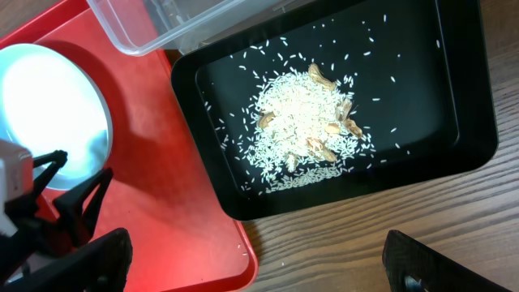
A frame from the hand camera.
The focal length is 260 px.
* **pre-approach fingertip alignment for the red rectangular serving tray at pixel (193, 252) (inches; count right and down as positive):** (-3.5, 8.5)
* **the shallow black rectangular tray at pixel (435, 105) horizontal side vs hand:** right
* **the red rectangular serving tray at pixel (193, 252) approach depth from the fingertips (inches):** 7.8
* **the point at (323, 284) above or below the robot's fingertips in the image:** below
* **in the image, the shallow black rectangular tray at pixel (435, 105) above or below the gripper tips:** above
